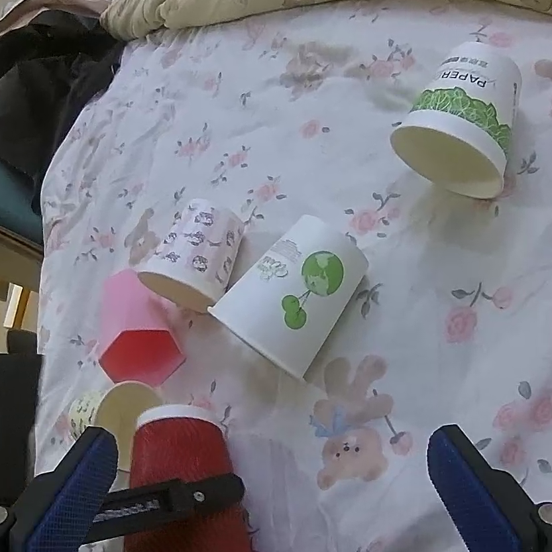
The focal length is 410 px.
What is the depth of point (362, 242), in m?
0.268
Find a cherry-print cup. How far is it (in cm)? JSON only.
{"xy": [295, 295], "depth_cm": 22.0}
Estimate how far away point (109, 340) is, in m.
0.295
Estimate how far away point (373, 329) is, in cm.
24.5
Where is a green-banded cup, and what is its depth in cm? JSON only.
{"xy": [464, 116], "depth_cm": 17.8}
